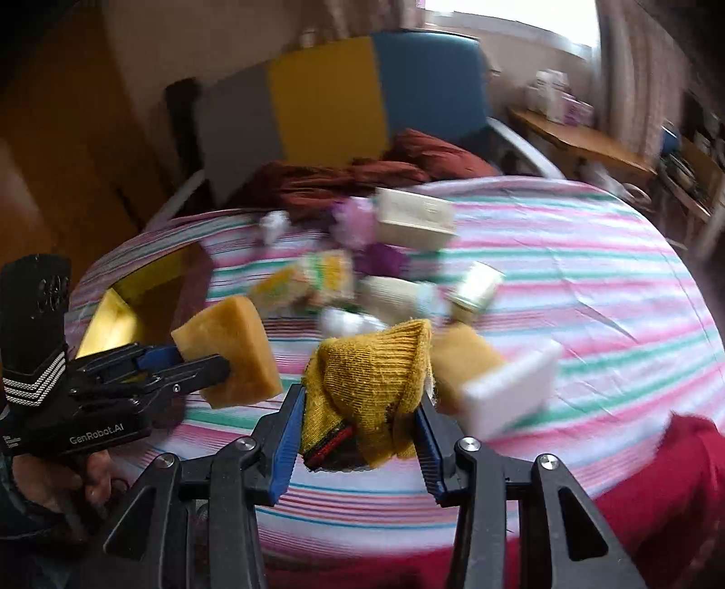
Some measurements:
sock pixel = (367, 376)
spatial distance the open box at (150, 290) to the point at (345, 184) (mm) = 420
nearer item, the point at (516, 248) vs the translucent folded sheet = Translucent folded sheet not found.
the point at (318, 250) z-depth (mm) = 392
